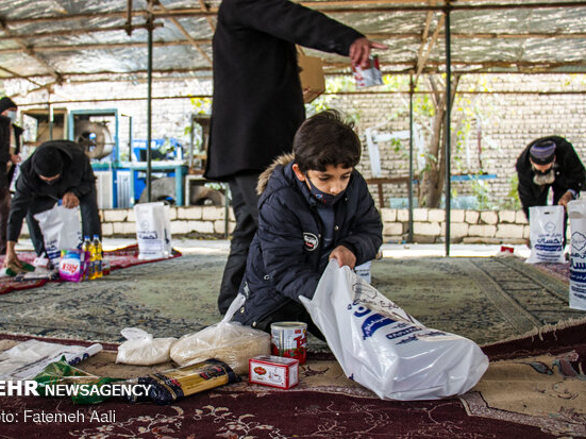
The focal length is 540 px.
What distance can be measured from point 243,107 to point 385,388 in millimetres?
1436

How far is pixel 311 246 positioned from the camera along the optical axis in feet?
6.34

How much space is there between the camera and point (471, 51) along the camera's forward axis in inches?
277

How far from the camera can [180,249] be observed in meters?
6.97

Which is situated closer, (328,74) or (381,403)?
(381,403)

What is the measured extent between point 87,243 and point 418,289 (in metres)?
2.55

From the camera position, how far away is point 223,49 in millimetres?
2439

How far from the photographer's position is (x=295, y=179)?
192 cm

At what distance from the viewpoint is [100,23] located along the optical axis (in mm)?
6124

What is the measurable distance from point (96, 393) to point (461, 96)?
10107 mm

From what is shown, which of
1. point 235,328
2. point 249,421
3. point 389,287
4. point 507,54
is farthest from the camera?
point 507,54

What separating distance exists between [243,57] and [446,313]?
1541 mm

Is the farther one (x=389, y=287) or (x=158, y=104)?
(x=158, y=104)

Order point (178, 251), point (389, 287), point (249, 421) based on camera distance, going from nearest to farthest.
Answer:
1. point (249, 421)
2. point (389, 287)
3. point (178, 251)

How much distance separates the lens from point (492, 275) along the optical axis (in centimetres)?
405

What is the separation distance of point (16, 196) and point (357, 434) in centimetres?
381

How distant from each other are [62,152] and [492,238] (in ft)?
21.8

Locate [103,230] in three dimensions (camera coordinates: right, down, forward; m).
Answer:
(-3.27, 0.18, 9.28)

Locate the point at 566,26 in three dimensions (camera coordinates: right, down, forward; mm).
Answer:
(3017, -2138, 6048)

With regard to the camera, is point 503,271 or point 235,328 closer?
point 235,328

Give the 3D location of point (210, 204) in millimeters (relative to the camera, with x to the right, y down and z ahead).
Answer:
(-1554, -278, 10111)

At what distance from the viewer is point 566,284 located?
3506 mm

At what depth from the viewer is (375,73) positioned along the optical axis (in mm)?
2052
